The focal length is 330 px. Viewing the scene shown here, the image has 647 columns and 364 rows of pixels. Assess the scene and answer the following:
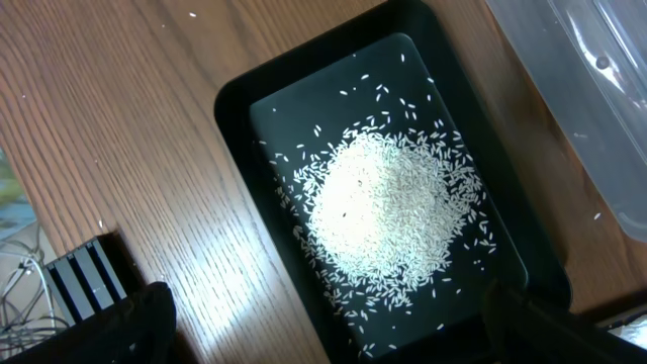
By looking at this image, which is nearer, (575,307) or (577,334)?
(577,334)

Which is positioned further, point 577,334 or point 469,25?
point 469,25

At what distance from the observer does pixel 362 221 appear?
0.283m

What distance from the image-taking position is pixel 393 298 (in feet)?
0.926

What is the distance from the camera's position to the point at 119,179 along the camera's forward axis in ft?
0.983

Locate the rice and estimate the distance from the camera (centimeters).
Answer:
[389,218], 28.2 centimeters

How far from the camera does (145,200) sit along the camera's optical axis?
0.298 metres

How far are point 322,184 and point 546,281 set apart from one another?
0.198 metres

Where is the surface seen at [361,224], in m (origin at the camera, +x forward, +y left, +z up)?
(0.283, -0.030, -0.036)

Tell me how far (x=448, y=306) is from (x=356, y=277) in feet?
0.270

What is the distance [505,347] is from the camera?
80 mm

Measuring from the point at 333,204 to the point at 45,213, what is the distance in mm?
269

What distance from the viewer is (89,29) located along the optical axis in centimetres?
30.2

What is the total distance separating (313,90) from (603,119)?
0.245 m

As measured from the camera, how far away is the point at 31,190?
0.304m

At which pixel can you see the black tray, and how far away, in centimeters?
(238, 111), 28.1 centimeters

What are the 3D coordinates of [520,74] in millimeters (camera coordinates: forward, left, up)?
(278, -165, 93)

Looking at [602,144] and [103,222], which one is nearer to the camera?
[602,144]

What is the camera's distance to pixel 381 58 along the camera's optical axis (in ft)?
0.925
